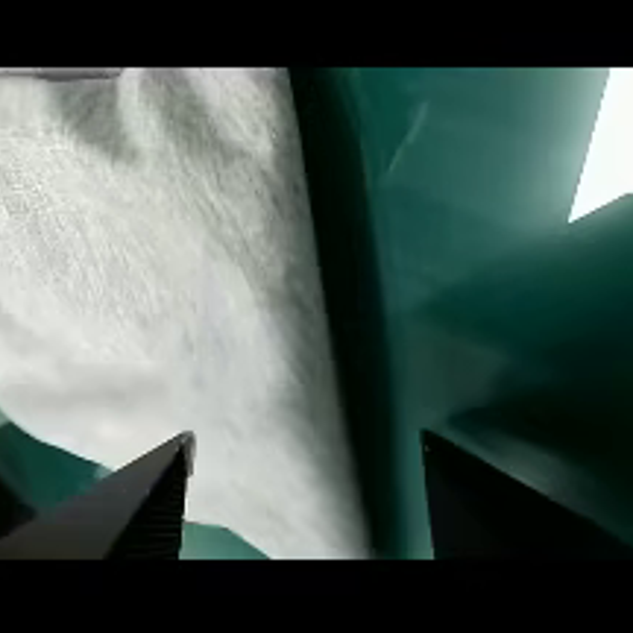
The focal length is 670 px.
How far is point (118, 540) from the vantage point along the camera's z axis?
0.376ft

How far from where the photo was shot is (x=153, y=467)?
5.50 inches

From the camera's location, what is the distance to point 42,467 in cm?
48.8

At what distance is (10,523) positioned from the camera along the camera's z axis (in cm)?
58.5

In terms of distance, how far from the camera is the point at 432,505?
0.511 ft

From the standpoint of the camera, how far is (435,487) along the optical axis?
0.150 metres

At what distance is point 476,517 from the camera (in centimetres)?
12.7

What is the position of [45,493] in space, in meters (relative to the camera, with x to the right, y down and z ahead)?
(-0.213, 0.140, 0.511)

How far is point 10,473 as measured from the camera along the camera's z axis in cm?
56.0

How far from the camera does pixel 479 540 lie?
0.126 m
